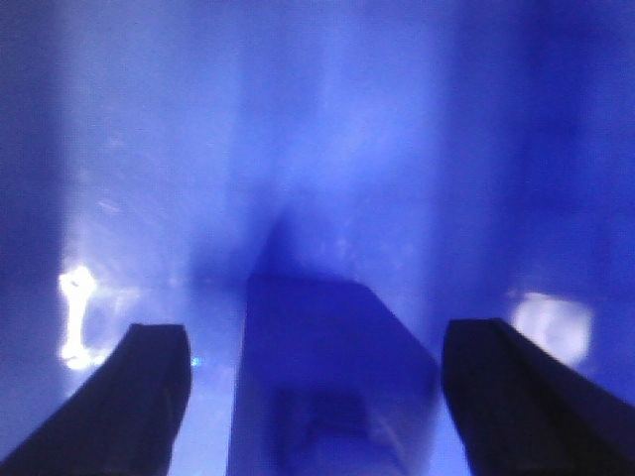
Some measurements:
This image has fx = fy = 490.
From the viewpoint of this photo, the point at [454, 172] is 179mm away.
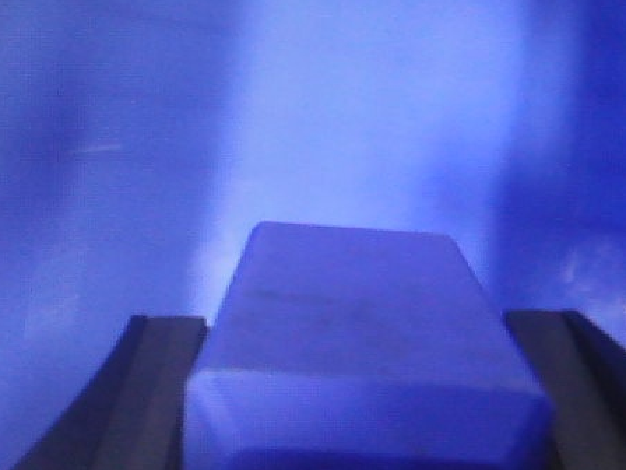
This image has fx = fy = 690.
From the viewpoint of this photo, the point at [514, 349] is 84mm away.
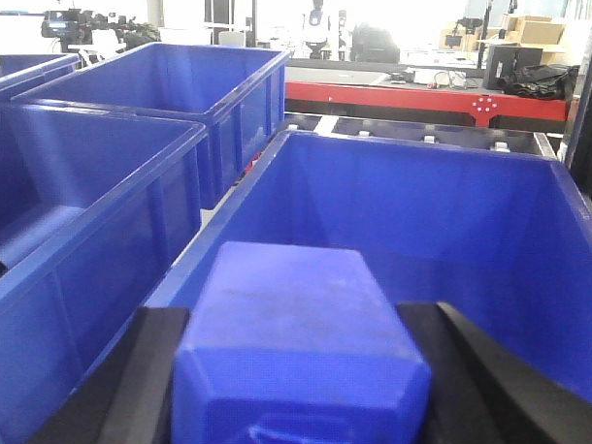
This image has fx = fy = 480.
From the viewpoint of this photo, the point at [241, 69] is 1073mm away.
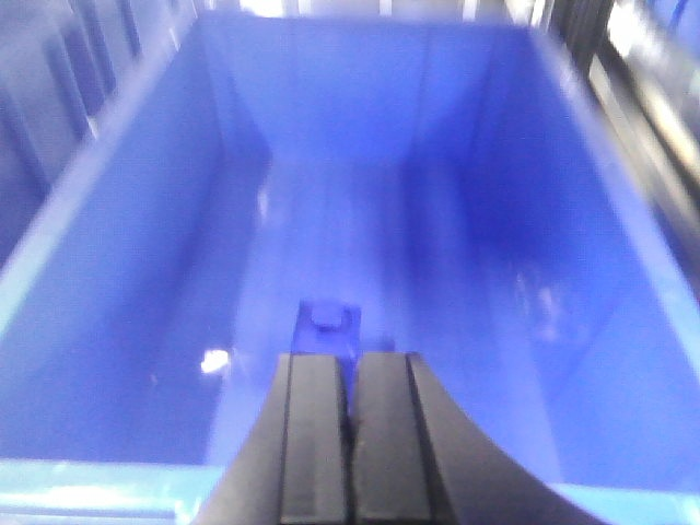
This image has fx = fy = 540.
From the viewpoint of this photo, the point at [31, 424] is 274mm away.
